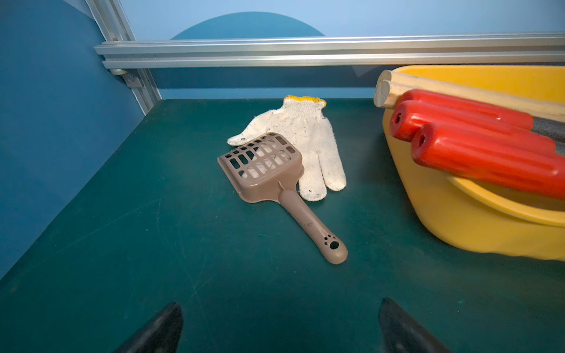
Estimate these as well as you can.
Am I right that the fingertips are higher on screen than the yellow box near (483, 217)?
no
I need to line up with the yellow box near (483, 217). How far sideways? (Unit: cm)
13.8 cm right
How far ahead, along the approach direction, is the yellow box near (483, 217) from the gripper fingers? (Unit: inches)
1.9 in
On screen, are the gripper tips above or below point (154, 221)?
below
